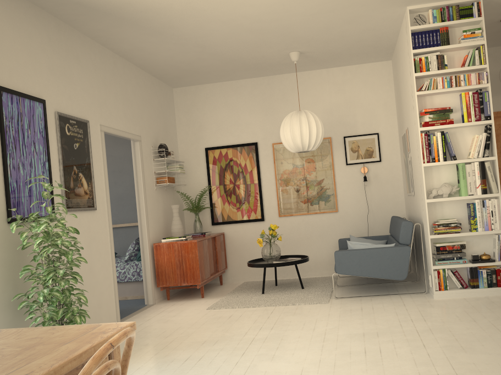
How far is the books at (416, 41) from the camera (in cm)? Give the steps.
Endpoints: (415, 32), (417, 49)
Real size: about 16.9 cm
Apparent size = sqrt((417 - 415)^2 + (49 - 32)^2) = 17 px
Focal length: about 490 px
Distance = focal length * real size / apparent size = 490 * 16.9 / 17 = 487.1 cm
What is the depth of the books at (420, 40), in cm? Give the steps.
Endpoints: (420, 31), (421, 48)
Real size: about 16.9 cm
Apparent size = sqrt((421 - 420)^2 + (48 - 31)^2) = 17 px
Distance = focal length * real size / apparent size = 490 * 16.9 / 17 = 487.1 cm
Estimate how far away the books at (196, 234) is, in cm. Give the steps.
Endpoints: (184, 235), (211, 233)
Real size: about 36.1 cm
Apparent size = sqrt((211 - 184)^2 + (235 - 233)^2) = 27 px
Distance = focal length * real size / apparent size = 490 * 36.1 / 27 = 655.1 cm
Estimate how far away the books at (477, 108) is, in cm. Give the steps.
Endpoints: (475, 91), (478, 121)
Real size: about 30.0 cm
Apparent size = sqrt((478 - 475)^2 + (121 - 91)^2) = 30 px
Distance = focal length * real size / apparent size = 490 * 30.0 / 30 = 490.0 cm
